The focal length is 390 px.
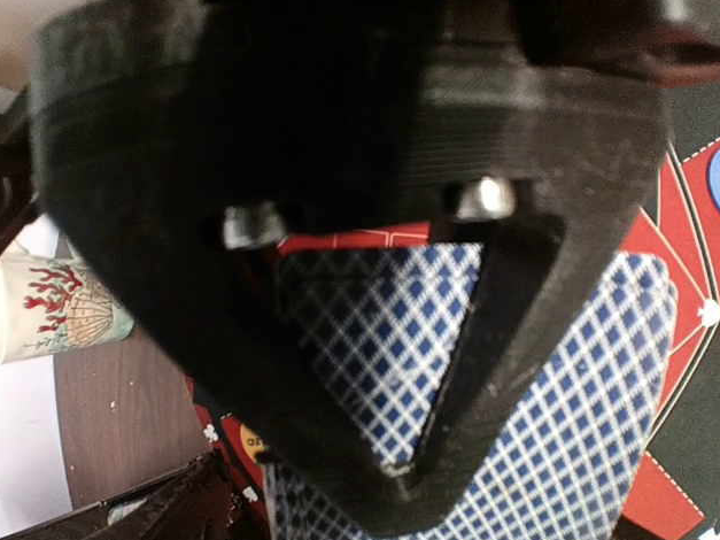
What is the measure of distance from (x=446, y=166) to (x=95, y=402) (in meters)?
0.488

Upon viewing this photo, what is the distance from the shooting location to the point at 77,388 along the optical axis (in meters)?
0.385

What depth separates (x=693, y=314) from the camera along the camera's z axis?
0.159 metres

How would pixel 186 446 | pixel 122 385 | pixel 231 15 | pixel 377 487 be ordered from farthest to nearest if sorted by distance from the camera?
1. pixel 122 385
2. pixel 186 446
3. pixel 377 487
4. pixel 231 15

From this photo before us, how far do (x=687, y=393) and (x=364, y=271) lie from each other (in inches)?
8.81

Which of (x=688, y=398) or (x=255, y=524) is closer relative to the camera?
(x=688, y=398)

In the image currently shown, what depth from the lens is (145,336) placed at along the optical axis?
12.66 inches

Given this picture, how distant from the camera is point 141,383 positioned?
32.5 centimetres

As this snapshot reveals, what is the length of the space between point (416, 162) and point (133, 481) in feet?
1.538

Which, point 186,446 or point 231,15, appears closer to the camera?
point 231,15

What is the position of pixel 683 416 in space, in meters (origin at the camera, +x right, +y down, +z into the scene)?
(0.186, 0.083, 0.156)

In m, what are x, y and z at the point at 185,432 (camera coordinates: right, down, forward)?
(-0.157, 0.143, 0.300)

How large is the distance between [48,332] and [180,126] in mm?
318

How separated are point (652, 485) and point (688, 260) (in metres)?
0.135

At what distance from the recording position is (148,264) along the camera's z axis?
3.3cm

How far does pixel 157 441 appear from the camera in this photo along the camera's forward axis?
1.038ft

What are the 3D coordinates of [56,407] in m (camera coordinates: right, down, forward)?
(-0.441, 0.193, 0.417)

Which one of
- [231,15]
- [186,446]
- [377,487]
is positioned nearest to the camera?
[231,15]

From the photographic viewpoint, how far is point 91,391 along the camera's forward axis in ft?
1.209

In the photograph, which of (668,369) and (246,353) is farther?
(668,369)

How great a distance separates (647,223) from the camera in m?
0.172

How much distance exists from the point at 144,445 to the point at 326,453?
38.3cm

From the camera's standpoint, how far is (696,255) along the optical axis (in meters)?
0.159
